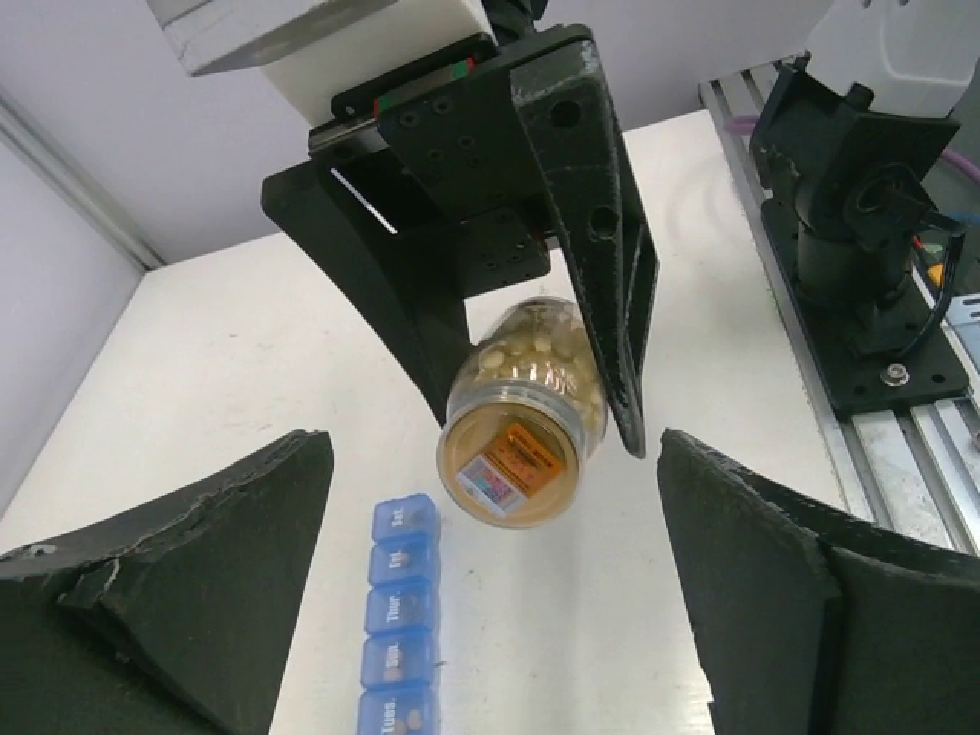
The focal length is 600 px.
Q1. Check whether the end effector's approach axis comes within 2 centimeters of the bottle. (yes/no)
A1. Yes.

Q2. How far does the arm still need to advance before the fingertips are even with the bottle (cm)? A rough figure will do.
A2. 1 centimeter.

